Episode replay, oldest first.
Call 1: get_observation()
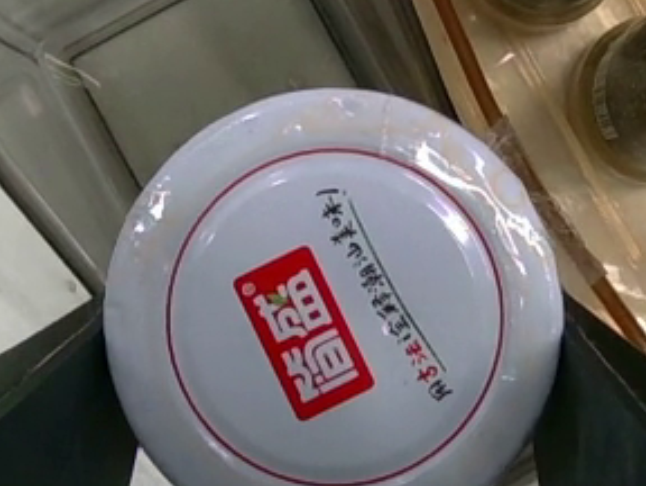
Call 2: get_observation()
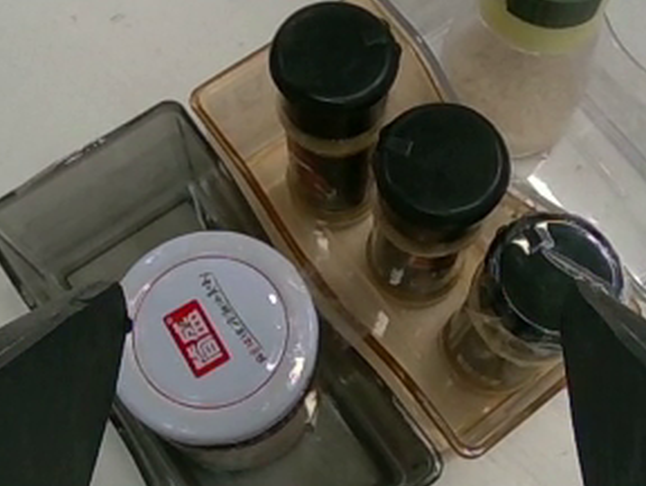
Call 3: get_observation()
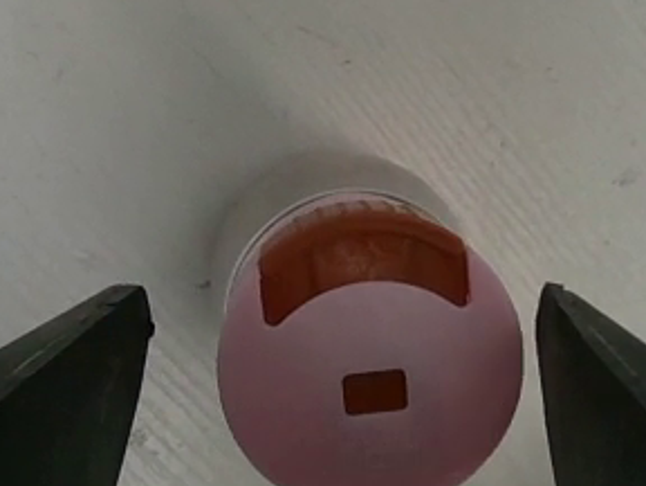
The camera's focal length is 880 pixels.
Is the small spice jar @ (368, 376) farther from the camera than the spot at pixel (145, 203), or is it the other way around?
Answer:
spot at pixel (145, 203)
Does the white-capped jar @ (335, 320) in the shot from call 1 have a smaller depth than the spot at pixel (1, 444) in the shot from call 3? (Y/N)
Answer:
N.
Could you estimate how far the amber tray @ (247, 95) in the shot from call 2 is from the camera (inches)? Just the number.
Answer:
13
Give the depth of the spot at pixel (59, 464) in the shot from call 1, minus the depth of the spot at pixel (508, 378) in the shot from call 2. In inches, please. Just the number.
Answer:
-8
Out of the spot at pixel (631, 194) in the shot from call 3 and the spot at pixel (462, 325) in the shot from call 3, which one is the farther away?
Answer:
spot at pixel (631, 194) in the shot from call 3
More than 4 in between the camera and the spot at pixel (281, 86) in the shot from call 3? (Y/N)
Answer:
Y.
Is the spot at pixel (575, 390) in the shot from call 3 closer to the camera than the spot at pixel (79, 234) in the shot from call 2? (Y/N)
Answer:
Y.
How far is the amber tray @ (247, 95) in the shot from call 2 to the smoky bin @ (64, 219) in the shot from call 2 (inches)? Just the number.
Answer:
3
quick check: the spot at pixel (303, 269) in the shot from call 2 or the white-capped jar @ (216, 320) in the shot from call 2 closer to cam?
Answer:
white-capped jar @ (216, 320) in the shot from call 2
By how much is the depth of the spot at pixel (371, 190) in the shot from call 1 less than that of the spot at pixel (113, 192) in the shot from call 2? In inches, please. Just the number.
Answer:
9
